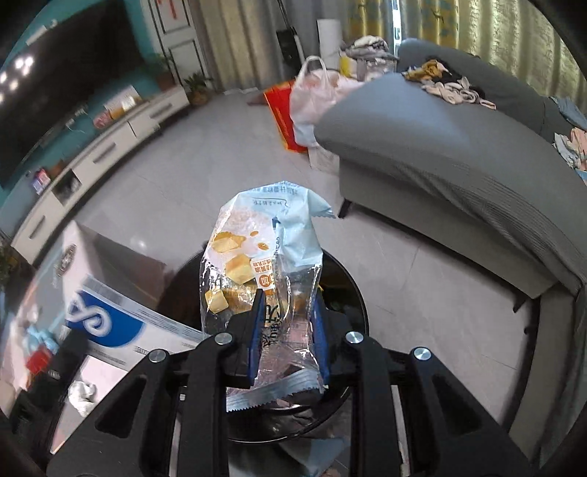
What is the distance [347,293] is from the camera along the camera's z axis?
0.23m

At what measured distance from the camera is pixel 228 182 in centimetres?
102.0

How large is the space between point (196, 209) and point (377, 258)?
2.502 feet

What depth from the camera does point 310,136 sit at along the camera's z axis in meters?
0.83

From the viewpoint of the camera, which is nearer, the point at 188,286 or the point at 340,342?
the point at 340,342

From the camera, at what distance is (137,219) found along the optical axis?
3.224ft

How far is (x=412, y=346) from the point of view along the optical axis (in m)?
0.50

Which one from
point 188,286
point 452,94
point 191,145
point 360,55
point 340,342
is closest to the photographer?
point 340,342

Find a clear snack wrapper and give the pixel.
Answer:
[262, 264]

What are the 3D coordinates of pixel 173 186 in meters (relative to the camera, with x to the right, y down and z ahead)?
(-0.638, -0.283, 1.090)

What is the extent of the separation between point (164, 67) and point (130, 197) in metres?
1.41

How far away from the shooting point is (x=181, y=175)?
1.14 metres

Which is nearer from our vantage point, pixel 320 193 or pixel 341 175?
pixel 341 175

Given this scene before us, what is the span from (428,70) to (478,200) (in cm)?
62.0

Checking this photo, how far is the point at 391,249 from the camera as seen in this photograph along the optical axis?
0.69 m

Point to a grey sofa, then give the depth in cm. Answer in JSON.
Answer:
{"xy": [440, 147], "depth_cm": 35.9}

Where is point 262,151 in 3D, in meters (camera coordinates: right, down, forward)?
(-0.149, -0.460, 1.138)

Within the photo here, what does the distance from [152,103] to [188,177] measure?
104.8 centimetres

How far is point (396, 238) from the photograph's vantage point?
0.71 metres
